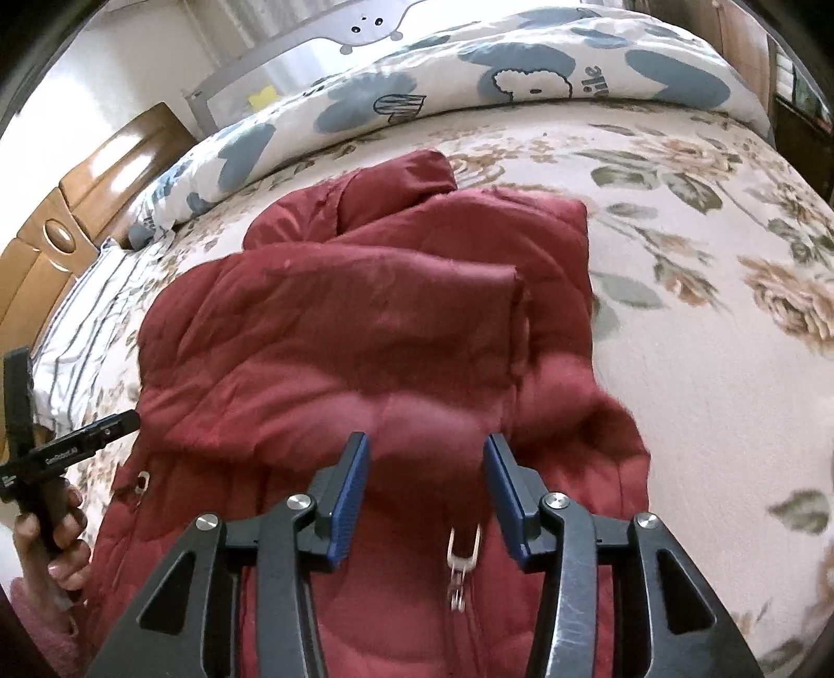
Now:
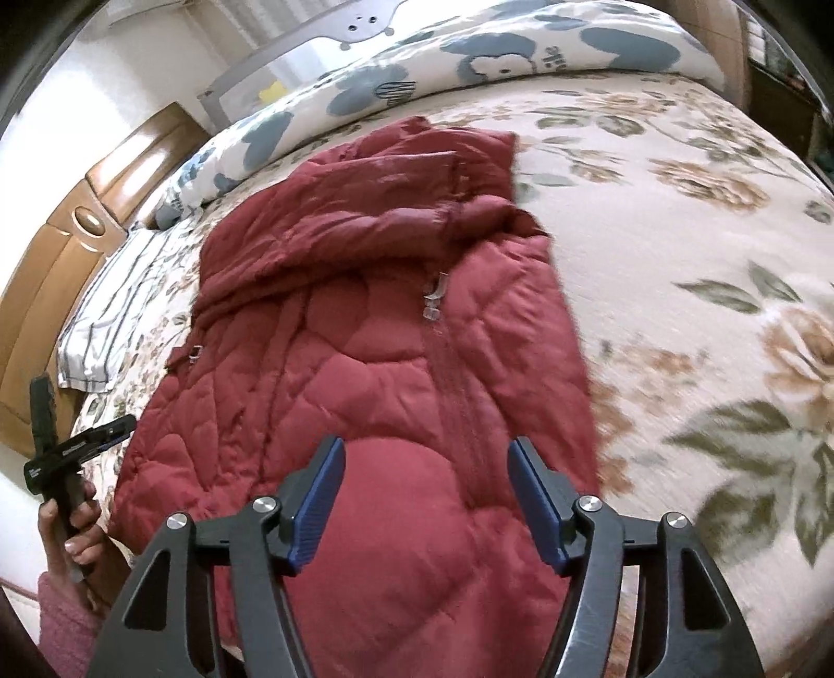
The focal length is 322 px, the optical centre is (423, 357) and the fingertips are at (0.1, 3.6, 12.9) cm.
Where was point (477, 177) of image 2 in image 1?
[540, 308]
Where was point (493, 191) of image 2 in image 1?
[566, 344]
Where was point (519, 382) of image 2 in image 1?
out of view
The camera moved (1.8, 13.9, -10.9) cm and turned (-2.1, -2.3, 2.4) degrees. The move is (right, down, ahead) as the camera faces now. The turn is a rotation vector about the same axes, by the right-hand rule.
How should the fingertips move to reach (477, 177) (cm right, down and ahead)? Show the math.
In image 1: (540, 308)
Lens distortion: too large to triangulate
Depth ≈ 27.2 cm
Right of the camera ≈ 5.2 cm
Down from the camera ≈ -17.4 cm
From the fingertips = (right, down, depth) - fingertips = (5.2, -17.4, 27.2) - (0.1, 3.6, 12.9) = (5.1, -21.0, 14.3) cm
Between the fingers? no
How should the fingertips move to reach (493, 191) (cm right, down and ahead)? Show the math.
In image 1: (566, 344)
Lens distortion: too large to triangulate
Depth ≈ 26.9 cm
Right of the camera ≈ 6.6 cm
Down from the camera ≈ -15.7 cm
From the fingertips = (right, down, depth) - fingertips = (6.6, -15.7, 26.9) - (0.1, 3.6, 12.9) = (6.5, -19.3, 14.0) cm
Between the fingers? no
